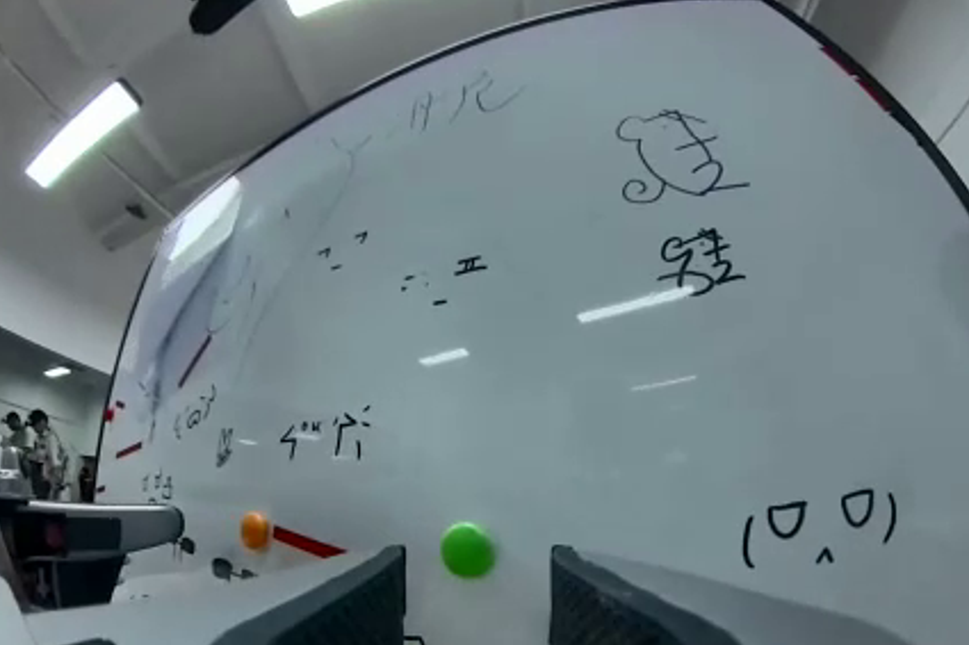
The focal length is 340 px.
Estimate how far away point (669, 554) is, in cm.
14.1
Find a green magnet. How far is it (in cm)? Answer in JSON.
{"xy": [468, 550], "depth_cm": 17.7}
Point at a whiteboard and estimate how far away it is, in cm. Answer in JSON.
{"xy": [630, 283], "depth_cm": 19.0}
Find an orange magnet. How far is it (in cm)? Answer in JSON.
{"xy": [256, 529], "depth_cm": 22.8}
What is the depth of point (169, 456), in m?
0.321
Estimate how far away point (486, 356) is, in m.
0.210
